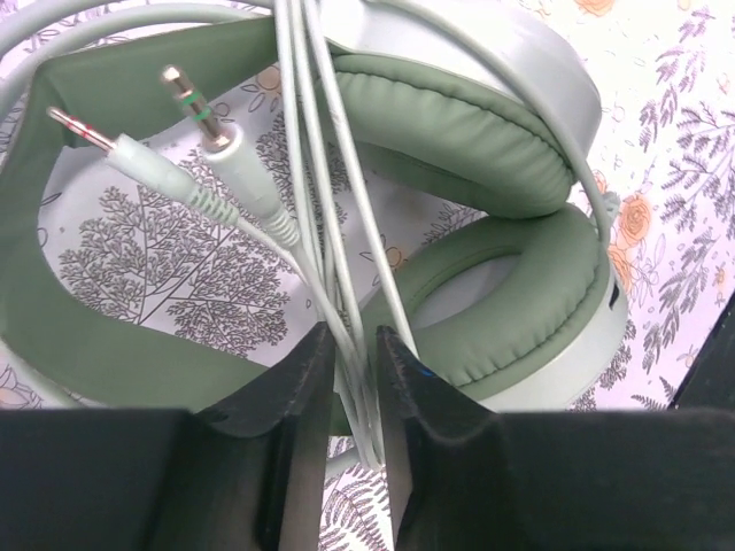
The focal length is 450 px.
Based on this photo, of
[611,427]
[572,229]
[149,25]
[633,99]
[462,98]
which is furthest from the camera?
[633,99]

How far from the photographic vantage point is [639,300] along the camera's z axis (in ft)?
0.935

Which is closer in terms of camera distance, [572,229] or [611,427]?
[611,427]

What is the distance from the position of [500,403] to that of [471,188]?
7.0 cm

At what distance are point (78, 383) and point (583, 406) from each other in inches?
10.57

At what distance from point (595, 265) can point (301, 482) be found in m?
0.114

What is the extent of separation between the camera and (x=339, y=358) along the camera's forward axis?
13.9 centimetres

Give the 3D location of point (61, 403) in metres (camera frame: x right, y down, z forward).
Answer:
(-0.112, 0.047, 0.167)

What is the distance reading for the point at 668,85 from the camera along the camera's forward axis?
277mm

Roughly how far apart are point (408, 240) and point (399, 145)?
0.091 metres

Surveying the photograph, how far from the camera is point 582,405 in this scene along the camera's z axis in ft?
0.903

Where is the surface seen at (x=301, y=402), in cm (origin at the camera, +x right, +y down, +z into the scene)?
(-1.0, 2.2, 8.2)

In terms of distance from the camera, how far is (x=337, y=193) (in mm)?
204

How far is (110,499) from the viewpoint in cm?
3.0

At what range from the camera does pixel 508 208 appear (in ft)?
0.481

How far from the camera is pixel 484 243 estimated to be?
166 millimetres

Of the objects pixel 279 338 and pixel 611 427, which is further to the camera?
pixel 279 338
